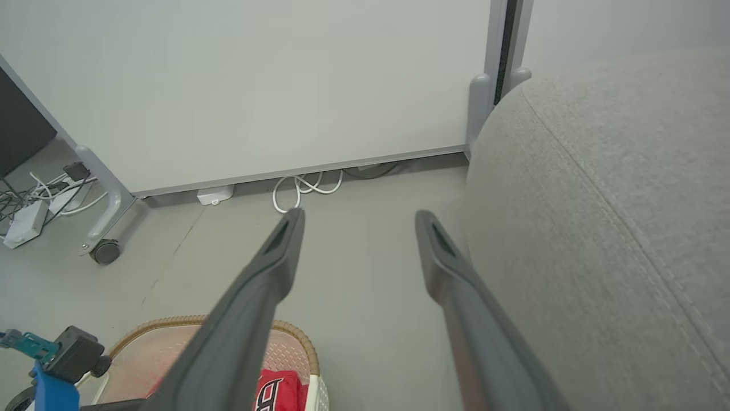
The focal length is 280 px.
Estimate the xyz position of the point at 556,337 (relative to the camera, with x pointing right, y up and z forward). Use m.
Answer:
(0.125, -0.086, 0.174)

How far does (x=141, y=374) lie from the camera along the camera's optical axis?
37.1cm

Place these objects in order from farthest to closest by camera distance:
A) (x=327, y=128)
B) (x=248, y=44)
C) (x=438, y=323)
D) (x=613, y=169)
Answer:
(x=327, y=128) > (x=248, y=44) > (x=438, y=323) > (x=613, y=169)

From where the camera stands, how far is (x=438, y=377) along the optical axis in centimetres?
40.5

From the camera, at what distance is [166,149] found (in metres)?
0.677

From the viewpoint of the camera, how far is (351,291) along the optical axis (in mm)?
530

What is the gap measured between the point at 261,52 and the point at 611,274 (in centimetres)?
59.9

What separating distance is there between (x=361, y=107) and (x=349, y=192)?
22.5cm

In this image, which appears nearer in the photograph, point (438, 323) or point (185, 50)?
point (438, 323)

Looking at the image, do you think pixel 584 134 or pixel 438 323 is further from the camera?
pixel 438 323

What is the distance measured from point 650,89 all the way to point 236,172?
761mm

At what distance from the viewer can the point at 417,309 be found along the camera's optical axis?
48.3 centimetres

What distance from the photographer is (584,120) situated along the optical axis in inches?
8.40

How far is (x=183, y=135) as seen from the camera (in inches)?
25.56

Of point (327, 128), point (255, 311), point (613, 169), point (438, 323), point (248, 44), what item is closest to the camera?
point (255, 311)

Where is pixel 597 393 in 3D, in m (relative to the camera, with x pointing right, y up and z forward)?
(0.123, -0.099, 0.137)

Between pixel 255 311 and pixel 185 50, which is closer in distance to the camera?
pixel 255 311

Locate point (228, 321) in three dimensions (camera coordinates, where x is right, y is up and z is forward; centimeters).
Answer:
(-3.1, -2.7, 6.4)

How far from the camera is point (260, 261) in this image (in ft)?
0.263

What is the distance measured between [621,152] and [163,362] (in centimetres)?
57.5

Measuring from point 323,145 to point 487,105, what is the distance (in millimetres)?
377

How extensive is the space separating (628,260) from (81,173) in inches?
60.30

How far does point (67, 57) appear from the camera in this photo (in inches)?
20.53
